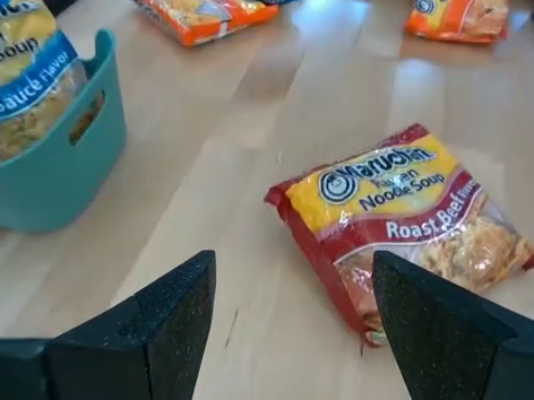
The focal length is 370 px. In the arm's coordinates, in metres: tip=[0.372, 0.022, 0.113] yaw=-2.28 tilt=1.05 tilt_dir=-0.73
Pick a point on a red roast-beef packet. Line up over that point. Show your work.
Red roast-beef packet: pixel (404, 224)
Spot straight below the gripper: (269, 375)
Offset right in the picture: about 0.076 m
Offset up in the picture: about 0.069 m
Picture right, in the arm's axes = (cos(yaw), sin(yaw)) = (cos(-2.28), sin(-2.28)) = (-0.651, -0.759)
Picture up, in the arm's axes = (-sin(yaw), cos(yaw)) = (0.759, -0.651)
Move = offset right * picture right + offset up * picture up = 0.076 * (-0.651, -0.759) + 0.069 * (0.759, -0.651) = (0.003, -0.103) m
Goal = tip + move = (0.372, 0.022) + (0.003, -0.103) = (0.375, -0.081) m
Distance to move = sqrt(0.003^2 + (-0.103)^2) = 0.103 m
Lined up already (within 0.02 m)? 0.103 >= 0.02, so no
